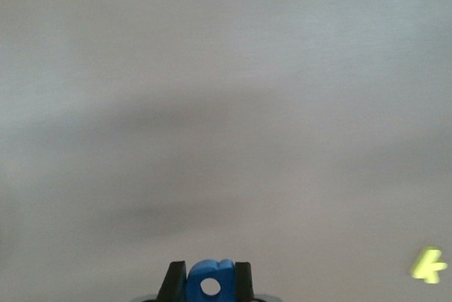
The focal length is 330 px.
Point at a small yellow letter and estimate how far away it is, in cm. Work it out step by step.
Position in the image: (427, 265)
Endpoints: (422, 280), (439, 249)
Size in the image = sqrt((439 - 422)^2 + (280 - 249)^2) = 35 px
True size ≈ 3.4 cm
Distance = focal length * true size / size in the image = 330 * 3.4 / 35 = 32.1 cm
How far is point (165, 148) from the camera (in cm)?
30.0
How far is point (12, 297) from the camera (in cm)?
34.5
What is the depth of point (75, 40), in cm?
27.8
